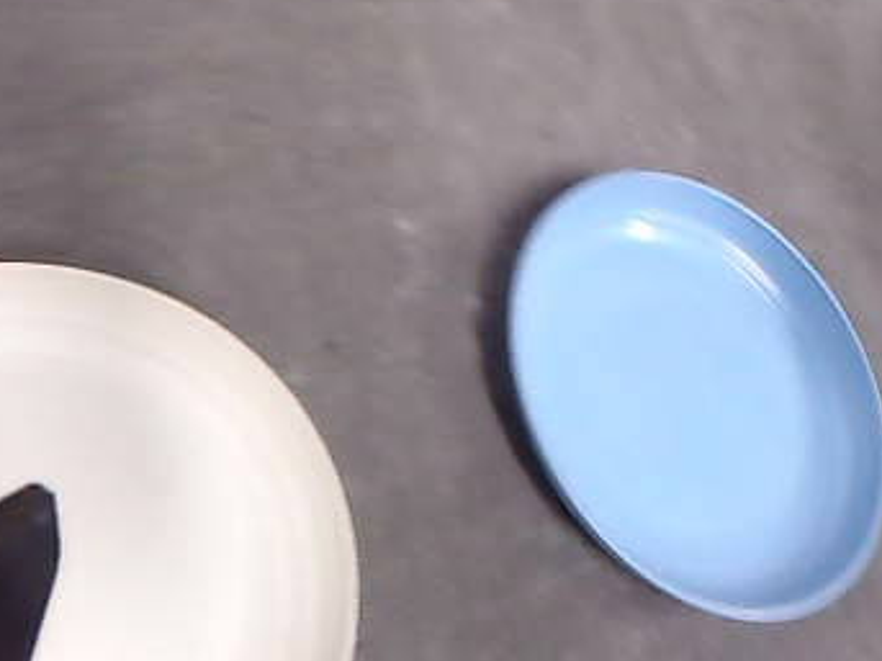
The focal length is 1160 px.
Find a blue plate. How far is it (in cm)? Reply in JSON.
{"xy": [700, 402], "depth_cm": 52.2}
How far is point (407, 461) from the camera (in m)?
0.45
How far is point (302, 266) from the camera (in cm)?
46.2
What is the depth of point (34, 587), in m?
0.12
